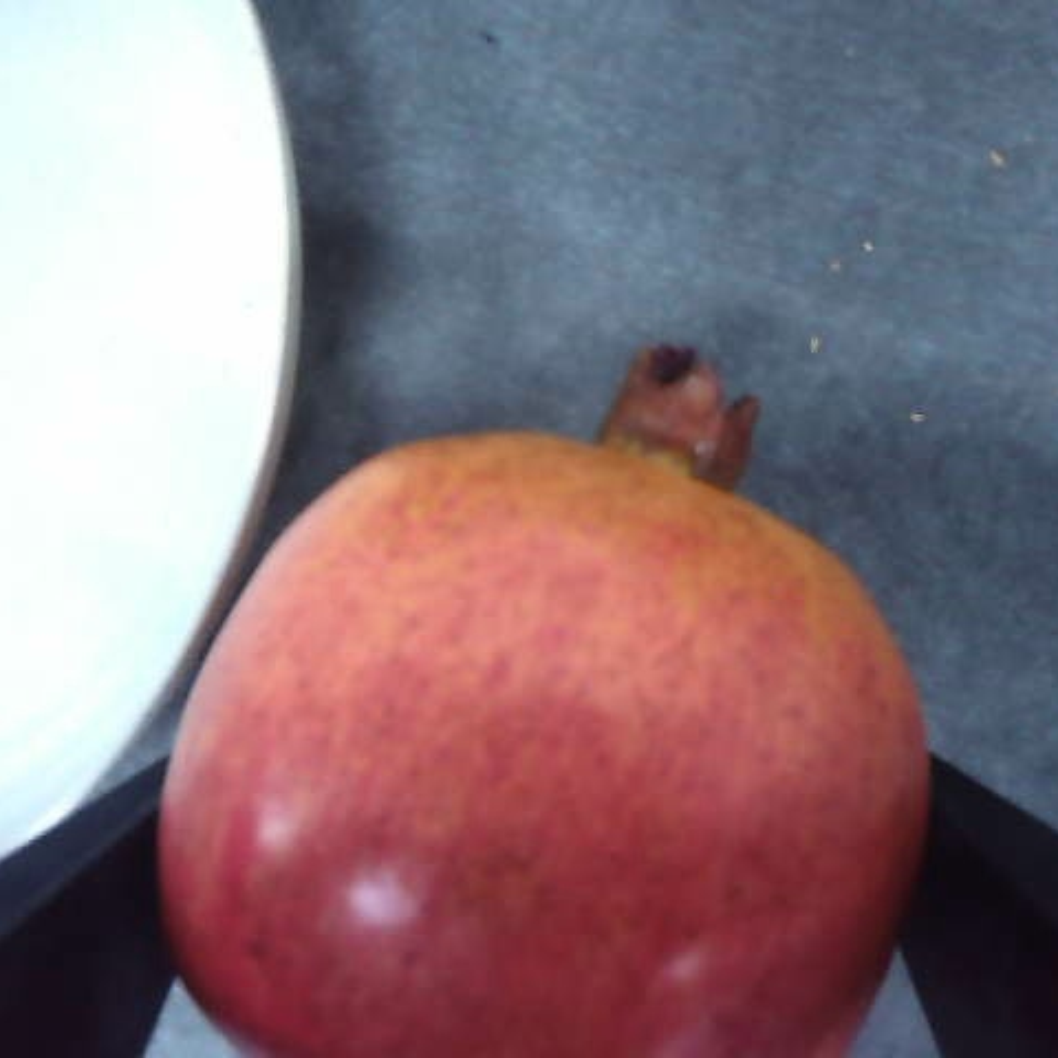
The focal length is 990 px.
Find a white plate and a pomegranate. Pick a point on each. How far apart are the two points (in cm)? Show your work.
White plate: pixel (18, 397), depth ≈ 16.2 cm
Pomegranate: pixel (545, 752), depth ≈ 7.2 cm
Difference in the image plane ≈ 9.3 cm
Depth difference = 16.2 − 7.2 = 9.0 cm
Total distance = √(difference in the image plane² + depth difference²) = √(9.3² + 9.0²) = 12.9 cm
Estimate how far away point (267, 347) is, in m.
0.136
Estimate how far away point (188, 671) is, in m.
0.154
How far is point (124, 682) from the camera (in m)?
0.146
